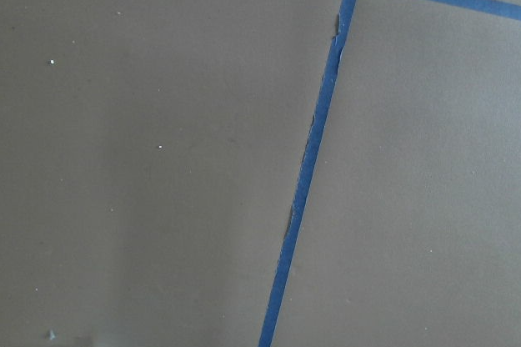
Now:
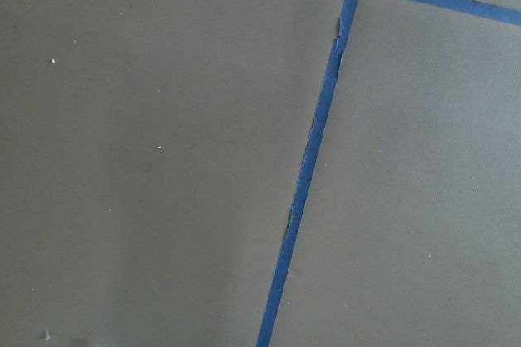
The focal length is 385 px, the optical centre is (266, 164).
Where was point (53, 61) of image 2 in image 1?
[52, 62]
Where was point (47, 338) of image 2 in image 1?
[52, 337]
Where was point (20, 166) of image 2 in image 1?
[21, 167]
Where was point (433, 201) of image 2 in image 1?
[433, 196]
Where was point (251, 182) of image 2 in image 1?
[252, 180]
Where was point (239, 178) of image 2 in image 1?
[240, 176]
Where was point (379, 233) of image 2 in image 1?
[380, 229]
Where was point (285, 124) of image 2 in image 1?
[285, 122]
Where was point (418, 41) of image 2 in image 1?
[418, 37]
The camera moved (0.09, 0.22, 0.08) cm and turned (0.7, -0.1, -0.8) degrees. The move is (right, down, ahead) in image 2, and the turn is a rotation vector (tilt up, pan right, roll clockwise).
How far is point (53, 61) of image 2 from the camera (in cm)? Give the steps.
Same point in image 1: (52, 62)
Lens distortion: small
Without the rotation = (52, 62) rotated by (-0.7, 0.1, 0.8) degrees = (55, 64)
Shift in y = 64 - 61 = 3 px, too small to triangulate
Estimated depth ≈ 30.2 cm
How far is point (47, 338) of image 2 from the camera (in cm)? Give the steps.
Same point in image 1: (52, 337)
Lens distortion: small
Without the rotation = (52, 337) rotated by (-0.7, 0.1, 0.8) degrees = (49, 339)
Shift in x = 49 - 47 = 2 px, too small to triangulate
Estimated depth ≈ 32.4 cm
